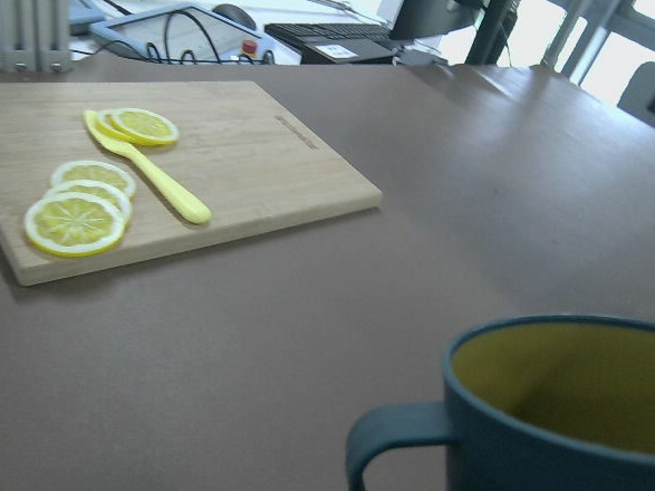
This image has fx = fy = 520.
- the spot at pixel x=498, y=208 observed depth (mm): 617
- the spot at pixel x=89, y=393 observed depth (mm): 276
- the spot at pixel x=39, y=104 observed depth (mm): 453
